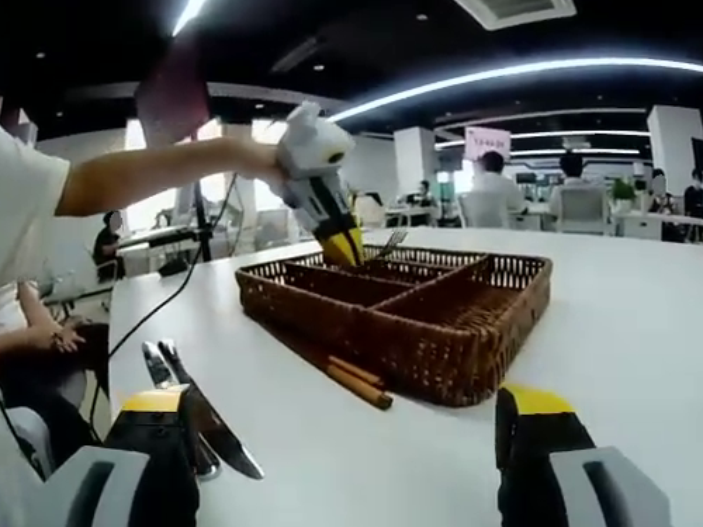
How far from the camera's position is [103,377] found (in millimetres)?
754

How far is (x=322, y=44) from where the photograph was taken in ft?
9.326

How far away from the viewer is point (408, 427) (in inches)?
6.02

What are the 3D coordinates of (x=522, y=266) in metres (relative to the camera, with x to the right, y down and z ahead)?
(0.224, 0.004, 0.344)

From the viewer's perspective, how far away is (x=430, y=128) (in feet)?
18.208

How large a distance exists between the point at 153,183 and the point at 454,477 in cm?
40.8

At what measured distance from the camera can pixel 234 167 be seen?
351 mm

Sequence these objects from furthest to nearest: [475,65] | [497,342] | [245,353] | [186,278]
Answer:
[475,65] > [186,278] > [245,353] > [497,342]

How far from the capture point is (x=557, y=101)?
11.194 feet

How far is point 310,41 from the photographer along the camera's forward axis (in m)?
2.755

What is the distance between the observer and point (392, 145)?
6.111 meters

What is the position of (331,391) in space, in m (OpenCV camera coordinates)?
(-0.014, 0.091, 0.198)

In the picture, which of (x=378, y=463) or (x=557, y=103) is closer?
(x=378, y=463)

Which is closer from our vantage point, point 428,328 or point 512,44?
point 428,328

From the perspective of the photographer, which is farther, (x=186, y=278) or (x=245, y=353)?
(x=186, y=278)

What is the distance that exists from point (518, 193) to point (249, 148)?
2.226 metres

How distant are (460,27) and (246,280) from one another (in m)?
3.447

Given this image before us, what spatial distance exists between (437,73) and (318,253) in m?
4.255

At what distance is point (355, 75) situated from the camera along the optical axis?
12.332 ft

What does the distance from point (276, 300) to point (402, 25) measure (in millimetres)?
3403

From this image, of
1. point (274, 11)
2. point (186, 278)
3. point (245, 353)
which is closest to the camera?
point (245, 353)

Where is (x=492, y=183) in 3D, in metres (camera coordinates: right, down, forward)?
(1.092, -0.616, 2.056)

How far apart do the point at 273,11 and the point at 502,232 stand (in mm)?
2933
